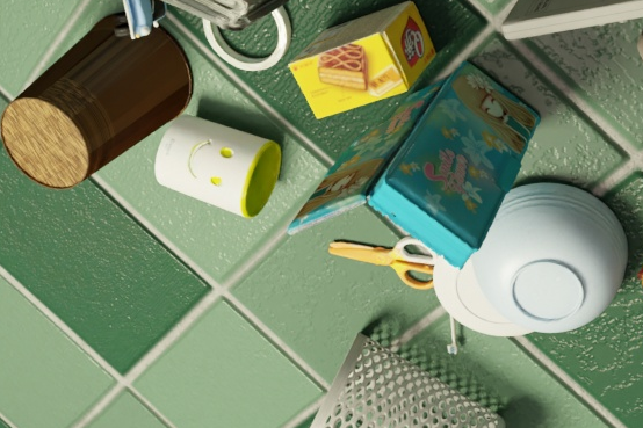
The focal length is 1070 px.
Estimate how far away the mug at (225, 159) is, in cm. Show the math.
Edge pixels: (158, 146), (275, 185)
True span across the line of sight ≈ 12.8 cm
Span in the image = √((275 - 158)² + (185 - 146)²) = 123 px
Depth = focal length × true span / span in the image = 1070 × 12.8 / 123 = 111.3 cm
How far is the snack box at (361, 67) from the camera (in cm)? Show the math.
Edge pixels: (298, 86), (431, 38)
True span across the line of sight ≈ 13.0 cm
Span in the image = √((431 - 298)² + (86 - 38)²) = 141 px
Depth = focal length × true span / span in the image = 1070 × 13.0 / 141 = 98.7 cm
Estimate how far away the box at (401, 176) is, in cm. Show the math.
Edge pixels: (288, 231), (538, 116)
True span across the line of sight ≈ 23.6 cm
Span in the image = √((538 - 288)² + (231 - 116)²) = 275 px
Depth = focal length × true span / span in the image = 1070 × 23.6 / 275 = 91.8 cm
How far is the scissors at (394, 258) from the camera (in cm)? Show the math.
Edge pixels: (330, 242), (433, 285)
True span across the line of sight ≈ 11.7 cm
Span in the image = √((433 - 330)² + (285 - 242)²) = 112 px
Depth = focal length × true span / span in the image = 1070 × 11.7 / 112 = 111.8 cm
